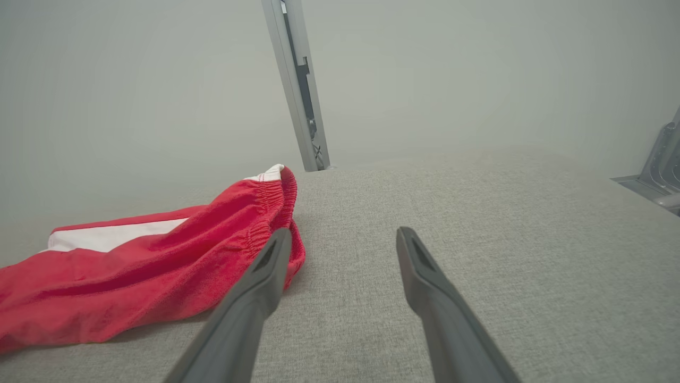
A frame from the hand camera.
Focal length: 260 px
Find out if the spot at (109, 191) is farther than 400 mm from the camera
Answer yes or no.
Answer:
Yes.
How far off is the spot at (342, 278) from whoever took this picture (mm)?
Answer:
Roughly 194 mm.
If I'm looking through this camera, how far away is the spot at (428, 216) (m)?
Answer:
It's roughly 0.245 m from the lens.
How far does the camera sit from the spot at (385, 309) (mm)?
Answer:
The camera is 168 mm from the spot at (385, 309).
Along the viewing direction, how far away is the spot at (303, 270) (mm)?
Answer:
About 206 mm.
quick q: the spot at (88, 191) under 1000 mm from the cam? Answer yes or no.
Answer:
Yes.
